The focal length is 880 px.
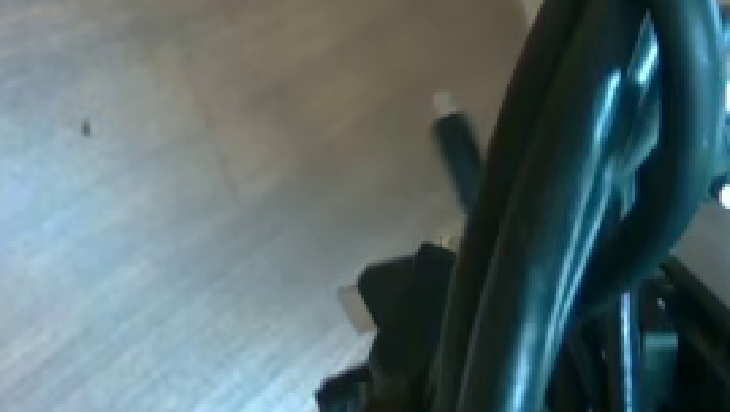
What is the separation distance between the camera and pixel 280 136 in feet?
1.749

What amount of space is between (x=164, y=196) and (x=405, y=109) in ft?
0.807

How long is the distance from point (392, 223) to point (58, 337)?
0.886 feet

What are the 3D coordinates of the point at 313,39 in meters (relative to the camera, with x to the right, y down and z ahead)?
(-0.033, -0.109, 0.574)

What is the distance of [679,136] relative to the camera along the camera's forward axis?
0.264 ft

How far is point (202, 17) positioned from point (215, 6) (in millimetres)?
13

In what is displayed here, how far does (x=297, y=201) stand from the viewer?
537 millimetres

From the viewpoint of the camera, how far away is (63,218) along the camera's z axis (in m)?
0.407

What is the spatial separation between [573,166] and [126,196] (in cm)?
38.3

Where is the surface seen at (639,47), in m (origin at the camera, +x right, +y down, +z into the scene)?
(0.026, -0.015, 0.080)

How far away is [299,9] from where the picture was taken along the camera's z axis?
0.564 m

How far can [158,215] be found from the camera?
450mm

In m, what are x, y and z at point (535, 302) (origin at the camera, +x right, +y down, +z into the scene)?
(0.015, 0.008, 0.075)

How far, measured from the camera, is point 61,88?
0.414 m

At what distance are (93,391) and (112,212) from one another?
0.080 m

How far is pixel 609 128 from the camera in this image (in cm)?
7.8

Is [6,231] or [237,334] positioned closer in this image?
[6,231]

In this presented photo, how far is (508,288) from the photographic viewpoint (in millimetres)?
75
